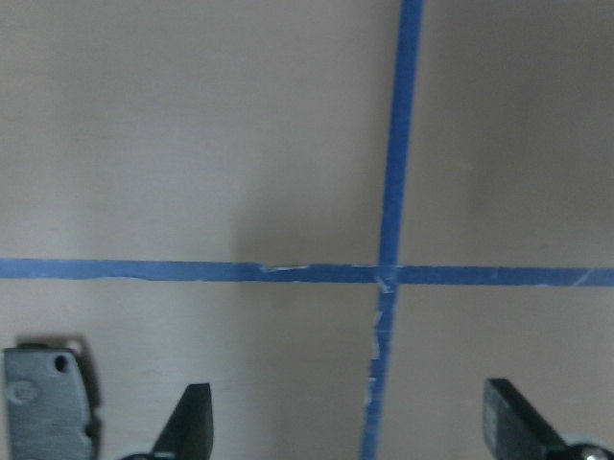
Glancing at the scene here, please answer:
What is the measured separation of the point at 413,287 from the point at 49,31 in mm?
204

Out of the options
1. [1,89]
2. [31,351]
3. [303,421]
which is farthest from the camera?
[303,421]

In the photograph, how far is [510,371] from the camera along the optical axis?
9.49 inches

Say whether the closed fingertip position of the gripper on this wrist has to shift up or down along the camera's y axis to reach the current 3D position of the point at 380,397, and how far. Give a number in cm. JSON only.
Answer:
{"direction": "down", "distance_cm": 3.2}

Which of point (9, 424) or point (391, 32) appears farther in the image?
point (9, 424)

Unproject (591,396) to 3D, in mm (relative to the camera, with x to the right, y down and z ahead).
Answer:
(158, 92, 248)

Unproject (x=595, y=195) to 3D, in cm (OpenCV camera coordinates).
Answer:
(14.2, -1.8, 22.1)

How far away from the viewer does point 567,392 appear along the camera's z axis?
246mm

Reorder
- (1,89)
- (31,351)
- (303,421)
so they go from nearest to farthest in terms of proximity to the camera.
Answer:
1. (1,89)
2. (31,351)
3. (303,421)

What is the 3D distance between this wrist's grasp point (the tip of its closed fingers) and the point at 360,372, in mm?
79

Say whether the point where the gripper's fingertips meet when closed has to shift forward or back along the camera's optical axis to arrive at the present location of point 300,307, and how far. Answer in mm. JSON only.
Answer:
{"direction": "forward", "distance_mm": 65}

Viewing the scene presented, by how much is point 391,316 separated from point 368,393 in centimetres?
4.5

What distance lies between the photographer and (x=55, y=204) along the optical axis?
20.7cm

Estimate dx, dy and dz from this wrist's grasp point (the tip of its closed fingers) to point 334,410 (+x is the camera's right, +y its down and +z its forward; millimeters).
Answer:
(1, 39, 80)

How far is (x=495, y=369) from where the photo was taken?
24.0 centimetres

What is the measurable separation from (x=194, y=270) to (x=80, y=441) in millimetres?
107

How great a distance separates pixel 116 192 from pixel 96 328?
7.0 cm

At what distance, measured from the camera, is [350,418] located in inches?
9.52

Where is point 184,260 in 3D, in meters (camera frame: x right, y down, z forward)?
(-0.061, 0.014, 0.217)

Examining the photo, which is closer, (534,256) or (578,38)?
(578,38)

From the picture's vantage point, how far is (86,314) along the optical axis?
220 mm

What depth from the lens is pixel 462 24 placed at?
199 millimetres

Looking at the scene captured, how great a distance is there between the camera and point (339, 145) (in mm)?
208

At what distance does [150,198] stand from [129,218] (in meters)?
0.014

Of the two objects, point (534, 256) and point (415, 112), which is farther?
point (534, 256)

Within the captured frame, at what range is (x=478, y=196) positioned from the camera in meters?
0.217

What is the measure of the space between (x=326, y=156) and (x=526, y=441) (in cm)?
13.8
